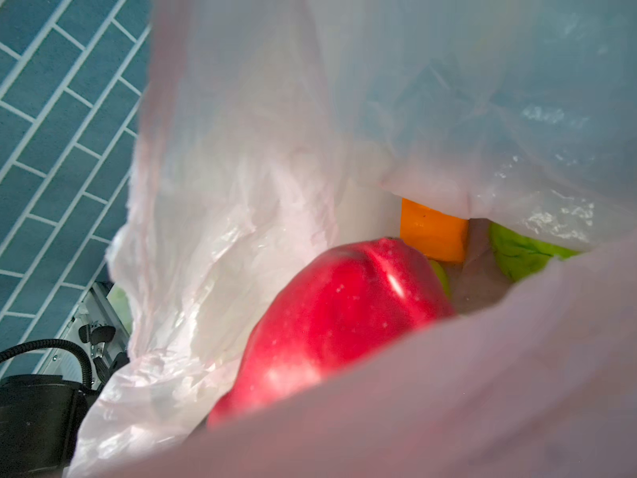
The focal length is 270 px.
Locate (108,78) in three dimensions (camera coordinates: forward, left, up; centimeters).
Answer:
(49.9, 34.3, 24.8)

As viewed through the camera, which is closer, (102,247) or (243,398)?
(243,398)

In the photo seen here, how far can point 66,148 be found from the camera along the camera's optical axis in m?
0.49

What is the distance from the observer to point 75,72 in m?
0.47

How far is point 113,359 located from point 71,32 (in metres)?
0.46

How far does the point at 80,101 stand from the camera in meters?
0.48

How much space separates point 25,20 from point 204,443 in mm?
604

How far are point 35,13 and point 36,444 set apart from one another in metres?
0.51

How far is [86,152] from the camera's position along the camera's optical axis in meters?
0.51

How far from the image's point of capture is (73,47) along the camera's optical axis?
46.3 cm

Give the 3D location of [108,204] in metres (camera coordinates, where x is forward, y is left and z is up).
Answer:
(0.551, 0.386, 0.058)

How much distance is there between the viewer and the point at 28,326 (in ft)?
1.73

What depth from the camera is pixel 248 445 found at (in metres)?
0.08

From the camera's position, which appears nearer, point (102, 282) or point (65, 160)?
point (65, 160)

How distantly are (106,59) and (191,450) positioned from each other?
0.61 m

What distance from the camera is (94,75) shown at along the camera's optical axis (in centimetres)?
48.7

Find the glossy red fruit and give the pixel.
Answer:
(342, 315)

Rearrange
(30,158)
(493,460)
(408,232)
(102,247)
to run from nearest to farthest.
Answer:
(493,460)
(408,232)
(30,158)
(102,247)
